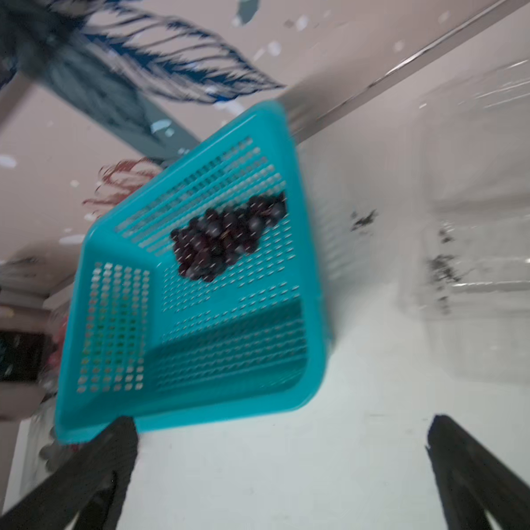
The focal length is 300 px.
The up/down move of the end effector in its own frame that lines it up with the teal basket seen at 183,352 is 8 inches down.
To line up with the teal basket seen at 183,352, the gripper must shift left.
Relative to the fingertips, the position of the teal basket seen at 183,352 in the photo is higher.
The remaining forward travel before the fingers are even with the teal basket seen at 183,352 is 10 inches.
